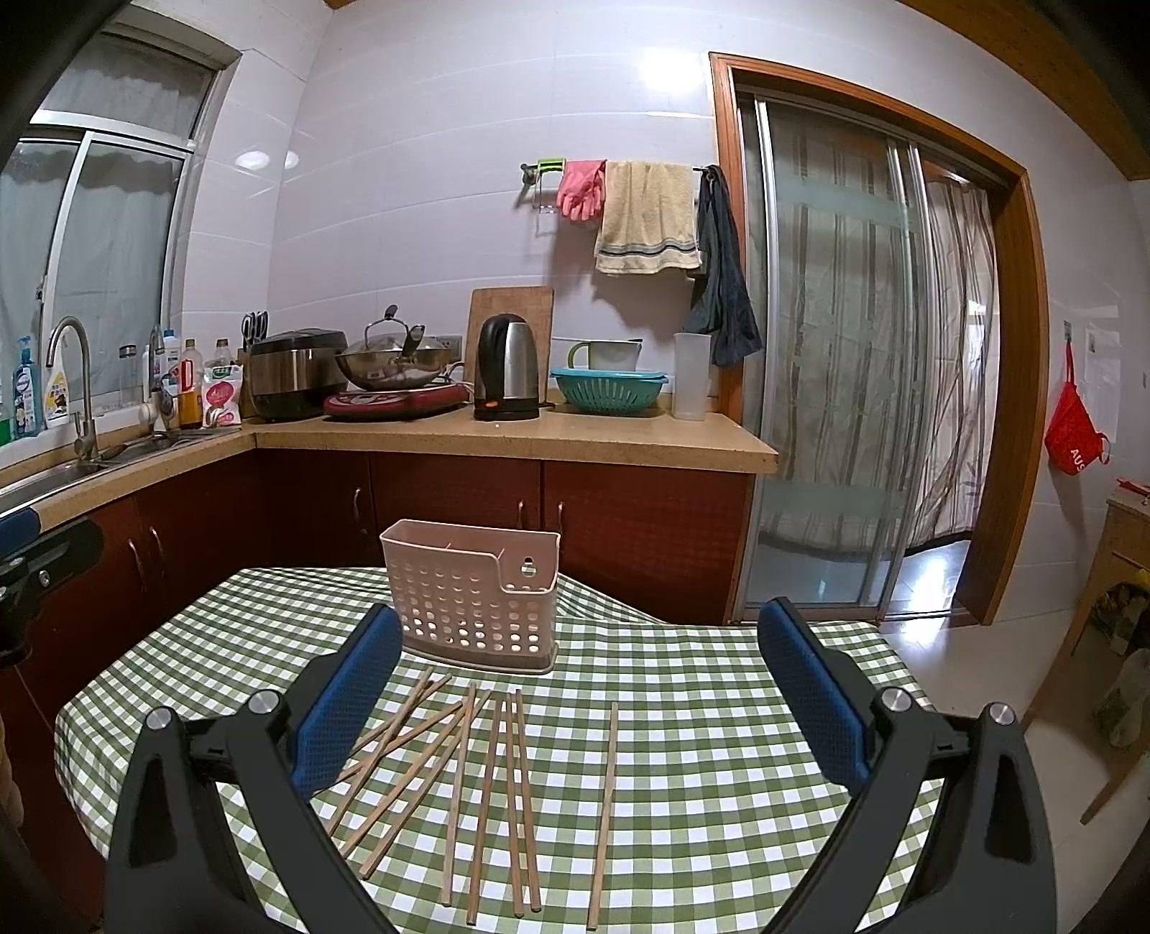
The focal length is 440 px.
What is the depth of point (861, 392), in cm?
140.6
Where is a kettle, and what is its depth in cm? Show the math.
Pixel: (504, 358)
Endpoints: (476, 367), (537, 367)
Apparent size = 537 - 476 = 61 px
Physical size ≈ 13.3 cm
Distance = focal length · physical size / apparent size = 440 · 13.3 / 61 = 95.9 cm
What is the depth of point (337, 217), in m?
1.23
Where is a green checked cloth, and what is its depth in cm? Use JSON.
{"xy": [724, 805], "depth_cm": 27.5}
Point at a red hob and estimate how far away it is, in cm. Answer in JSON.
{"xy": [405, 403], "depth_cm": 91.6}
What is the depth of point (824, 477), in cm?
151.2
